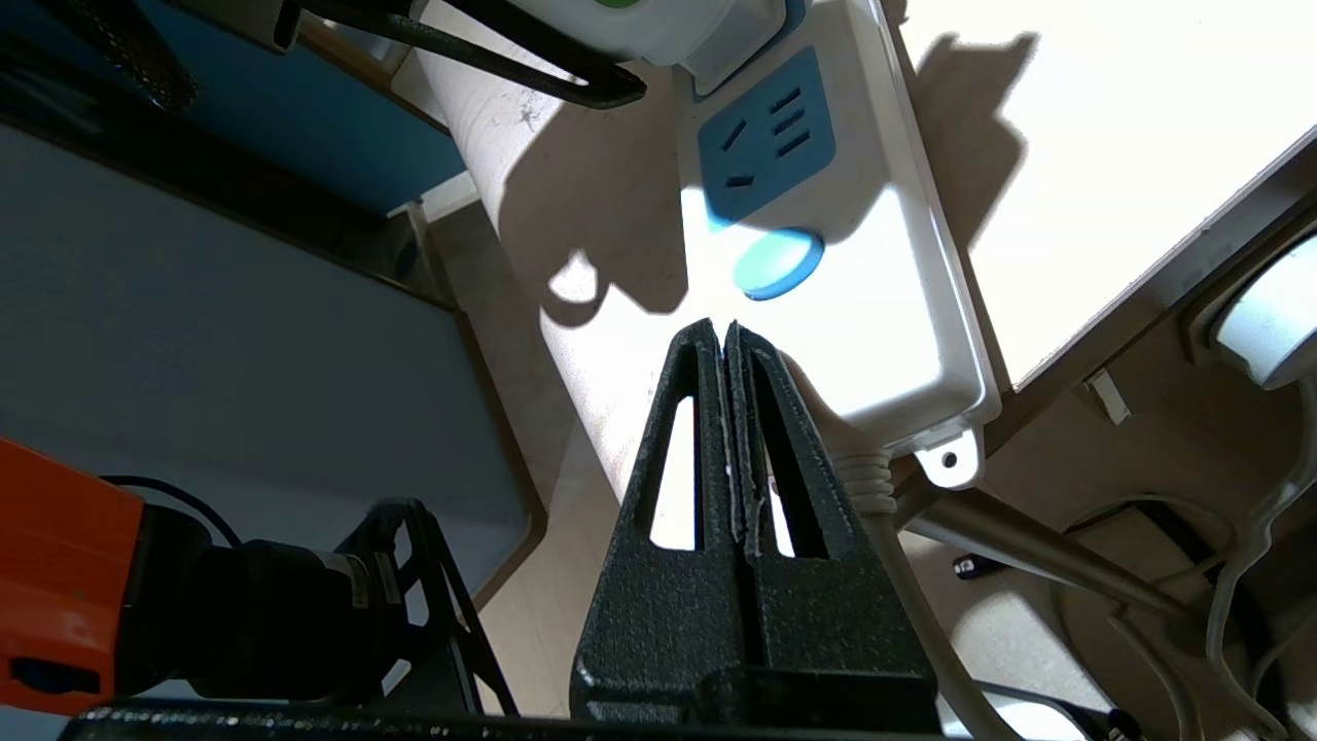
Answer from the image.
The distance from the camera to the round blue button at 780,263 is thirteen centimetres.
